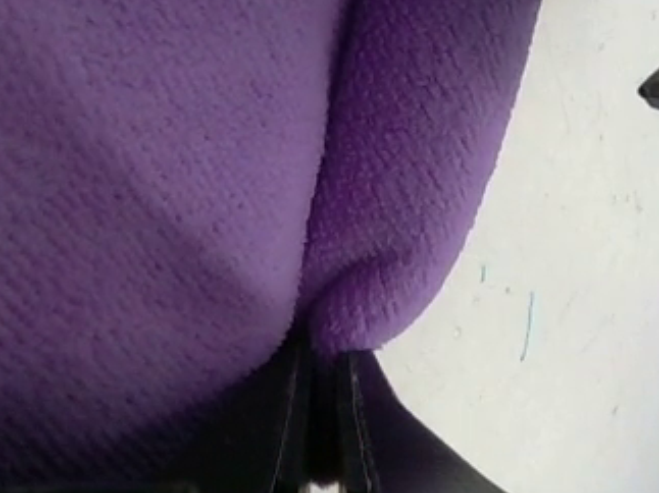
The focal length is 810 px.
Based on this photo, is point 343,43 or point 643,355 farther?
point 643,355

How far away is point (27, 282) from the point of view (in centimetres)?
9.6

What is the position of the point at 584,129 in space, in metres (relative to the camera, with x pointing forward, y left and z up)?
(0.250, -0.079, 0.036)

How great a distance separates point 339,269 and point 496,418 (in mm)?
137

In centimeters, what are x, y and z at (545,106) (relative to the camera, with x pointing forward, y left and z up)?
(22.4, -6.0, 3.9)

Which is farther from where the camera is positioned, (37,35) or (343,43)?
(343,43)

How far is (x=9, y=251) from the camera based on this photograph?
0.307 feet

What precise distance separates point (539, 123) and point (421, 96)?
104 millimetres

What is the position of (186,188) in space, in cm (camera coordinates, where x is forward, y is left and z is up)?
(11.0, 2.0, 0.8)

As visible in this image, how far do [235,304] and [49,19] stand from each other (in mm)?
48

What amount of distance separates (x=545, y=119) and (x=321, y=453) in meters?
0.137

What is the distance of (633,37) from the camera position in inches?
10.29

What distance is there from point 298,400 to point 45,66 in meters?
0.054

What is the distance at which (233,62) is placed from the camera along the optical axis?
11.6cm

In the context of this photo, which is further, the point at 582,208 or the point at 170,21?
the point at 582,208

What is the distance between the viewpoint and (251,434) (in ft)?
0.315

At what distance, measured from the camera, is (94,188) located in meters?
0.100

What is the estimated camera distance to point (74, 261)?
3.93 inches

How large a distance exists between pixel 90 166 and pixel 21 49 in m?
0.016

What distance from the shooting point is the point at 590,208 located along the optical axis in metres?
0.271

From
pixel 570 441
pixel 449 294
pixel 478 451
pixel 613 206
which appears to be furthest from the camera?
pixel 570 441

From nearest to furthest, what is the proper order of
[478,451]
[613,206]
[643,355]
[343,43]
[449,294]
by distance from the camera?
1. [343,43]
2. [449,294]
3. [478,451]
4. [613,206]
5. [643,355]

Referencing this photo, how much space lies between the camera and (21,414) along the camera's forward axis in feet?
0.323
